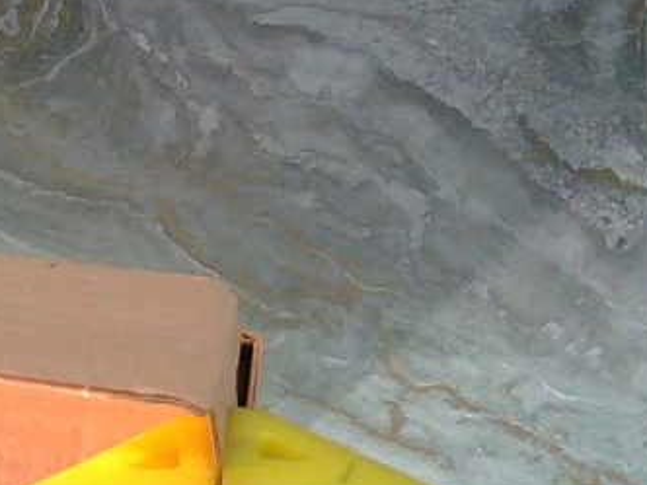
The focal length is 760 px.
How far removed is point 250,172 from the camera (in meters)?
0.215

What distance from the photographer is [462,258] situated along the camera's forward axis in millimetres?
217

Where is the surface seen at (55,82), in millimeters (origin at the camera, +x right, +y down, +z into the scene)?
(-79, -47, 213)

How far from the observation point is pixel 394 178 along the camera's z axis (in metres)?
0.217

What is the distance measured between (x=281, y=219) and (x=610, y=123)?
96 millimetres

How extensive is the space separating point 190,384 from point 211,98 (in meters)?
0.144

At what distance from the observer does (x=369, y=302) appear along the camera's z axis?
0.700 feet

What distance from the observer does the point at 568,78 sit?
224 millimetres

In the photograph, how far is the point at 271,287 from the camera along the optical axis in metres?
0.212

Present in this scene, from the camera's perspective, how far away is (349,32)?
0.221m

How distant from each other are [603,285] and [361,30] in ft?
0.316

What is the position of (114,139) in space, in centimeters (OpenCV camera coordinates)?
(-6.0, -3.0, 21.3)

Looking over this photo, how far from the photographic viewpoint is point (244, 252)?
0.696 feet

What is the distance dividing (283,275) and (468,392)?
5.7 cm

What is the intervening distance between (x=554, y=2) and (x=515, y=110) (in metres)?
0.035

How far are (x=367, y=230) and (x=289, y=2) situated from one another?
0.071 meters

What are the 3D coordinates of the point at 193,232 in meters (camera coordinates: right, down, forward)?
(-0.036, -0.003, 0.212)

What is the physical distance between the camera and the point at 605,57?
22.5cm
